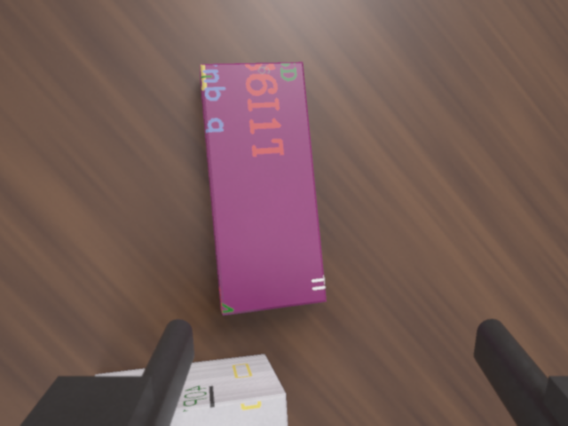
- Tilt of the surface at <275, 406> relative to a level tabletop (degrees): 0
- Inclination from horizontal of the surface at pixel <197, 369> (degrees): 90
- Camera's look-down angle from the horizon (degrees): 79
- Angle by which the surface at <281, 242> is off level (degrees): 0
